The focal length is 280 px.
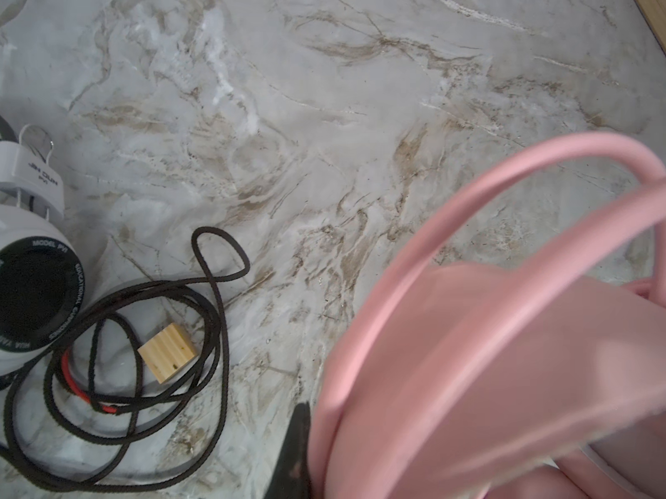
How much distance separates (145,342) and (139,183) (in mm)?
129

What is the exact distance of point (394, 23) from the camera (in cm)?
32.7

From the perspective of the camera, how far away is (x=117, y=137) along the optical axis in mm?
253

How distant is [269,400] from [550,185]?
1.119 feet

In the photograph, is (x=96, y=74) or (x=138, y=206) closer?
(x=138, y=206)

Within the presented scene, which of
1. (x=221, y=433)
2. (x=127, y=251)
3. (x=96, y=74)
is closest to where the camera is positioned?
(x=221, y=433)

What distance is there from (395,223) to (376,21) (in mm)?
221

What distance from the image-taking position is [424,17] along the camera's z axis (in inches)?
13.20

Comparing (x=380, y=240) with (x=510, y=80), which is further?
(x=510, y=80)

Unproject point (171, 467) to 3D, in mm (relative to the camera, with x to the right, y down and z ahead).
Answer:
(-121, 152, 199)

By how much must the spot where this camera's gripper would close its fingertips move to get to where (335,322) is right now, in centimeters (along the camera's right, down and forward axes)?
(0.5, 0.5, 14.9)

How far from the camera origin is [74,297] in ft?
0.63

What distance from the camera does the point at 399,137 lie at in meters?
0.29

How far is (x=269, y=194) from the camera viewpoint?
0.26m

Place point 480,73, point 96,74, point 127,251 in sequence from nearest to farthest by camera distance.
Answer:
1. point 127,251
2. point 96,74
3. point 480,73

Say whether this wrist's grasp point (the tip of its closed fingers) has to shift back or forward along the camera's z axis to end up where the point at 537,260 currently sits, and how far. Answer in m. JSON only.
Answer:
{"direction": "back", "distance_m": 0.047}

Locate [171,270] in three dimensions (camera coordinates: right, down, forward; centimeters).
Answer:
(-13.6, 1.7, 23.2)

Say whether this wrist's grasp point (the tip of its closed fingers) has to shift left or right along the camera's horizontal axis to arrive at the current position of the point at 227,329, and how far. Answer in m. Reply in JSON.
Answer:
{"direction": "left", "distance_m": 0.084}

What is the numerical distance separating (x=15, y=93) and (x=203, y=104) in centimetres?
16.2

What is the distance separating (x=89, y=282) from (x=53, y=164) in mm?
105

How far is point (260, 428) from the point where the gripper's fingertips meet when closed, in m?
0.15

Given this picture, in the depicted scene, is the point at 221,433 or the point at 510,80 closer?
the point at 221,433

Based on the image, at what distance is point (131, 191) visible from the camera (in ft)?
0.80

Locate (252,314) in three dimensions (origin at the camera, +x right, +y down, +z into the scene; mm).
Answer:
(-69, 52, 233)

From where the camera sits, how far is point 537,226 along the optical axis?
0.29m

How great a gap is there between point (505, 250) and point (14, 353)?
379 millimetres

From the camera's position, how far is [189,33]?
0.946 ft
